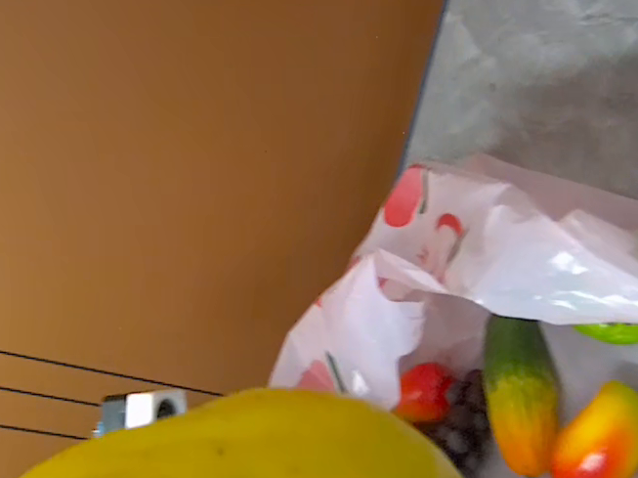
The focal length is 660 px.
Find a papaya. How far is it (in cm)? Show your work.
Pixel: (517, 364)
Opposite edges: (487, 399), (558, 390)
Size in pixels = sqrt((558 - 487)^2 + (399 - 390)^2) = 72 px
Real size: about 5.2 cm
Depth = focal length * real size / size in pixels = 660 * 5.2 / 72 = 47.7 cm
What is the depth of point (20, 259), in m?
0.687
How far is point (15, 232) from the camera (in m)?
0.682
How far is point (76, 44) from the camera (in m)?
0.687
